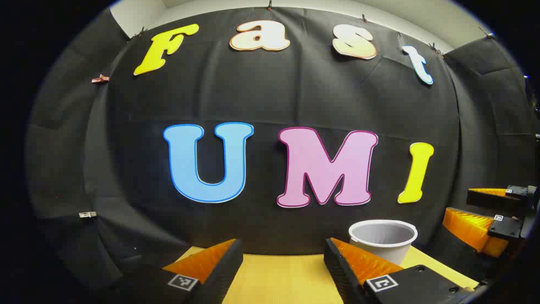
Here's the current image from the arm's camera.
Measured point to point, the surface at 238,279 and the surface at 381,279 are 623 millimetres apart.
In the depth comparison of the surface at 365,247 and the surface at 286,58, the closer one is the surface at 365,247.
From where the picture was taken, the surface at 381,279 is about 54 millimetres away.
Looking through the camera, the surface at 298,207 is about 560 millimetres away.
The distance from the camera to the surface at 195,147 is 550 millimetres.
